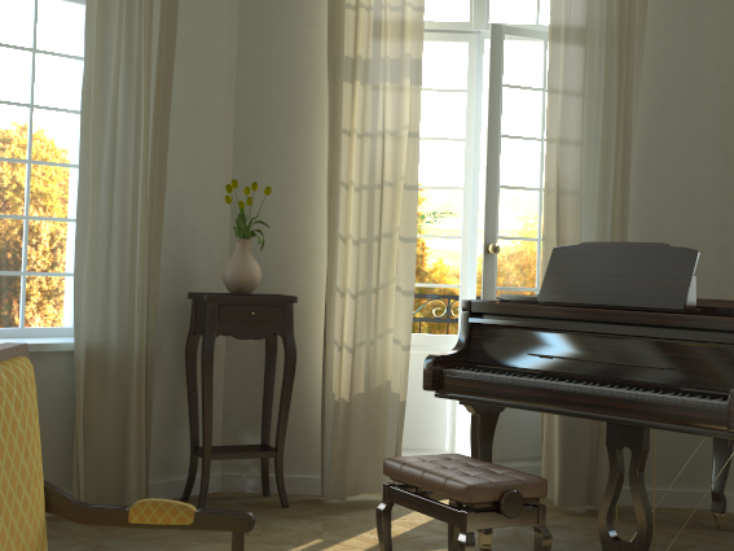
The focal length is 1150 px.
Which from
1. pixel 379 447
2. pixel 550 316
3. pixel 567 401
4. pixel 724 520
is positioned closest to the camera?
pixel 567 401

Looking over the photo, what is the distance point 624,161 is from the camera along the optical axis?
20.6ft

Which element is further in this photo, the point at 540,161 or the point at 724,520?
the point at 540,161

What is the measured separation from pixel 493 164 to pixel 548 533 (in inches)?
110

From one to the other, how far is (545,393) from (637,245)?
750 millimetres

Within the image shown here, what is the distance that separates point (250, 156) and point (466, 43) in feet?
4.84

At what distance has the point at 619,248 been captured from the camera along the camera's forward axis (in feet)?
16.1

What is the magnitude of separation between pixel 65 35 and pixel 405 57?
185cm

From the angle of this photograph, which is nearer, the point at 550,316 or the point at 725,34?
the point at 550,316

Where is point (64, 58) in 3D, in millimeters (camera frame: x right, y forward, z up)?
(-1609, 6048, 1148)

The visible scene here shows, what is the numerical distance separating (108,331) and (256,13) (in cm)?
202

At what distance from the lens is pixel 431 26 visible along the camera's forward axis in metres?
6.78

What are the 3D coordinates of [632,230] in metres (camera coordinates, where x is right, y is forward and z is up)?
(1.50, 6.50, 0.26)

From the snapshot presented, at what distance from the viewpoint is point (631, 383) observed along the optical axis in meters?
4.66

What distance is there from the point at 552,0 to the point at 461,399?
8.19ft

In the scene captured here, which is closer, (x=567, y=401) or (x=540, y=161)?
(x=567, y=401)

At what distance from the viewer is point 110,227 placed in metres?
5.73

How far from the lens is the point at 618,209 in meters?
6.29

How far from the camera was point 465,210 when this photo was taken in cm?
679

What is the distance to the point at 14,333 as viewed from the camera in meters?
5.89

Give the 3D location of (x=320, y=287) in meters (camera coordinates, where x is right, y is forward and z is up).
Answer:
(-0.26, 6.49, -0.06)

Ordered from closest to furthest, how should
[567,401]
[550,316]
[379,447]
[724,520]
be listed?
[567,401], [550,316], [724,520], [379,447]

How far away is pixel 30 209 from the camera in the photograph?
595cm
